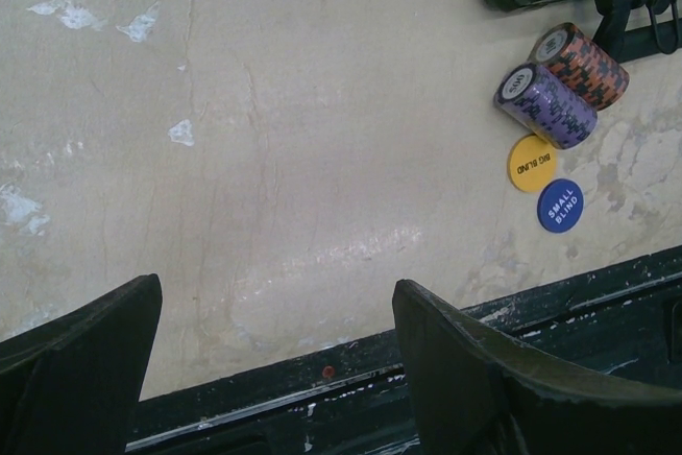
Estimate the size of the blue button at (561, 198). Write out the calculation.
True size ≈ 4.7 cm
Edges: (561, 180), (561, 232)
Size in the image = 232 - 180 = 52 px
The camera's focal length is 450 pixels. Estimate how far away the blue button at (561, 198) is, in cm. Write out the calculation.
Depth = focal length · true size / size in the image = 450 · 4.7 / 52 = 40.7 cm
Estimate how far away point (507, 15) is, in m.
0.353
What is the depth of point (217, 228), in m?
0.315
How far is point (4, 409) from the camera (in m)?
0.069
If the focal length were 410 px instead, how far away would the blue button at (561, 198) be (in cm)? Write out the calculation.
Depth = focal length · true size / size in the image = 410 · 4.7 / 52 = 37.1 cm
